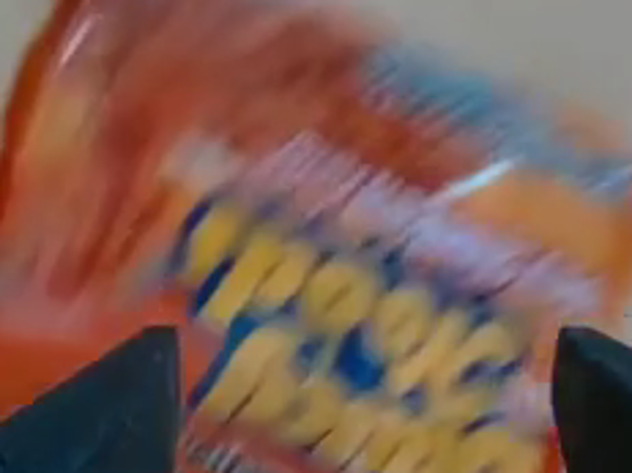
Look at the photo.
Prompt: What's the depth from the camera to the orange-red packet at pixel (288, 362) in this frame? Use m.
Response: Around 0.179 meters.

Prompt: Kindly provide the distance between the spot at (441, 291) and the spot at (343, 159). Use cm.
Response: 3.4 centimeters

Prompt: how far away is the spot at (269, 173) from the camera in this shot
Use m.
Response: 0.181 meters, roughly.

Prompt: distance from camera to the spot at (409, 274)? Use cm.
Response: The spot at (409, 274) sits about 18.3 centimeters away.

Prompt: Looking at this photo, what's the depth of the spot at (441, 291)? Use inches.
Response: That's 7.3 inches.

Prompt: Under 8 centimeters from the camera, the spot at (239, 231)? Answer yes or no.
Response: No.

